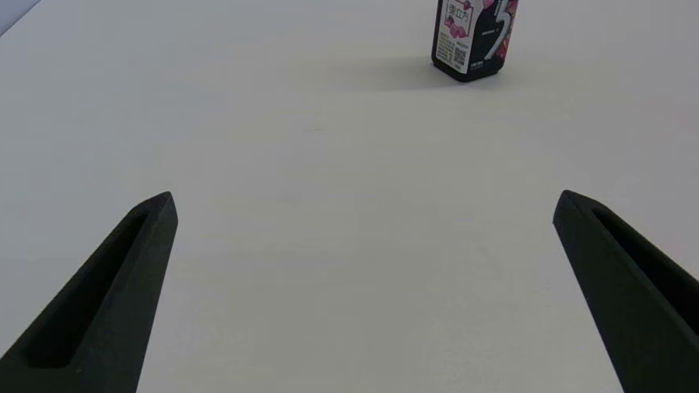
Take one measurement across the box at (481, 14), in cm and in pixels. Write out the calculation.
True span ≈ 5.2 cm
Edges: (437, 7), (513, 20)
Span in the image = √((513 - 437)² + (20 - 7)²) = 77 px
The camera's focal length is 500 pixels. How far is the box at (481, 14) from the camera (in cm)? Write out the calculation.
Depth = focal length × true span / span in the image = 500 × 5.2 / 77 = 33.8 cm
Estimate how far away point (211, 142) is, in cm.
30.9
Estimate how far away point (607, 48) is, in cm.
40.0
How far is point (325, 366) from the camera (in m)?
0.194
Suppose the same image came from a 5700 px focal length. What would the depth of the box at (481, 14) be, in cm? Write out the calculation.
Depth = focal length × true span / span in the image = 5700 × 5.2 / 77 = 384.9 cm
